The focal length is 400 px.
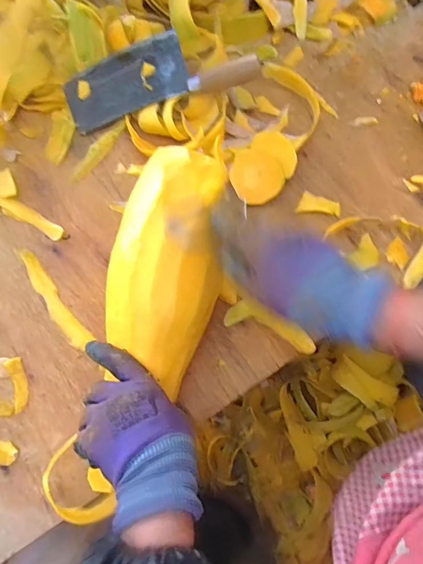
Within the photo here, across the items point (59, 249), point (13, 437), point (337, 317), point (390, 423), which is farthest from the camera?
point (390, 423)

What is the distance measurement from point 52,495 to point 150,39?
57.4 cm

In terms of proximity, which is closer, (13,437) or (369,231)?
(13,437)

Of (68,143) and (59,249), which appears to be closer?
(59,249)

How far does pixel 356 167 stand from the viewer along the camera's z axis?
553 mm

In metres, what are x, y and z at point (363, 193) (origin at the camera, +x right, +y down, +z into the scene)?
(0.203, -0.118, 0.536)

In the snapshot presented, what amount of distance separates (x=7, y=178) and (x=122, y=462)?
40.7cm

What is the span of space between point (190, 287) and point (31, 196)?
0.940 feet

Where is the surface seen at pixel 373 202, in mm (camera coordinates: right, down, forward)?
(214, -105, 531)

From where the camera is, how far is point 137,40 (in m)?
0.56

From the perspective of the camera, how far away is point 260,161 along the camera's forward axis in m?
0.51

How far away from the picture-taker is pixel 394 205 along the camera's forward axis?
0.53 meters

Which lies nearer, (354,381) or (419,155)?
(419,155)

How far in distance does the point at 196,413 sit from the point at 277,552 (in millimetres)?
343

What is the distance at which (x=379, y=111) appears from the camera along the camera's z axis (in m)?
0.58

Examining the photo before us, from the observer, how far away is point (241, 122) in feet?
1.86

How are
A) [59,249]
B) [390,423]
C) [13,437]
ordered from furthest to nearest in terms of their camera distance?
[390,423] → [59,249] → [13,437]

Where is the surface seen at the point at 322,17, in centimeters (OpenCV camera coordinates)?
(17.7, -42.0, 63.9)

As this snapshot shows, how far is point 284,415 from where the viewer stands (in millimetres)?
652

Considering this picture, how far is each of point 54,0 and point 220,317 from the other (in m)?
0.51

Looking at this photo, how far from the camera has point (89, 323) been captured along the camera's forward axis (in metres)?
0.47

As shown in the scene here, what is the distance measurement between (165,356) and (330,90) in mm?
465

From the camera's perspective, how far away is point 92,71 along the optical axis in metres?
0.56
